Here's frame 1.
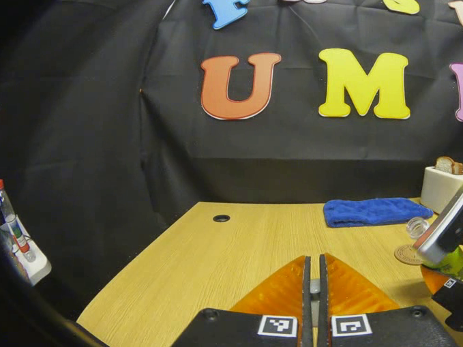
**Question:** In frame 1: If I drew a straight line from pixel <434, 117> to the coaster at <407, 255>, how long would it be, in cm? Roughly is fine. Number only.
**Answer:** 57

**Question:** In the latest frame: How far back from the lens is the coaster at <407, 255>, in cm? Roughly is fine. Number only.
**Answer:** 31

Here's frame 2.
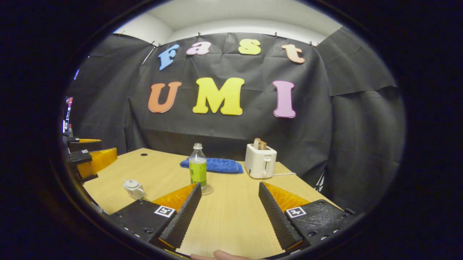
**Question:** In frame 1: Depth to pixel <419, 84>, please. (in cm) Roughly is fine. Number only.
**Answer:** 49

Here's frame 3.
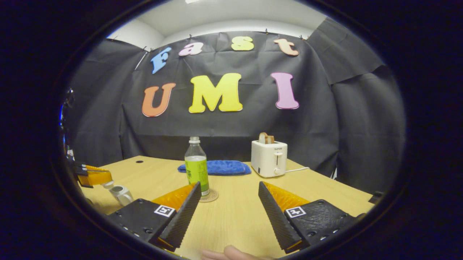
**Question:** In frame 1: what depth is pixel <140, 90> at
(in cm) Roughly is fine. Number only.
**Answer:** 79

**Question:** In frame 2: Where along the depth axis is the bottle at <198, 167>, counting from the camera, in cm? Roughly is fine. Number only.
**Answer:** 36

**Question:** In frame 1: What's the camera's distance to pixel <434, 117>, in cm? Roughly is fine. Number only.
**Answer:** 48

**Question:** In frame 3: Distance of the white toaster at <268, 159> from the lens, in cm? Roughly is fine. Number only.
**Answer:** 44

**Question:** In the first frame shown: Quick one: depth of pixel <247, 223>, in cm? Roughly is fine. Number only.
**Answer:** 61

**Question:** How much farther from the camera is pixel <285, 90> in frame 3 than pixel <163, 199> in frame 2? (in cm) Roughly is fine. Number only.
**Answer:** 55

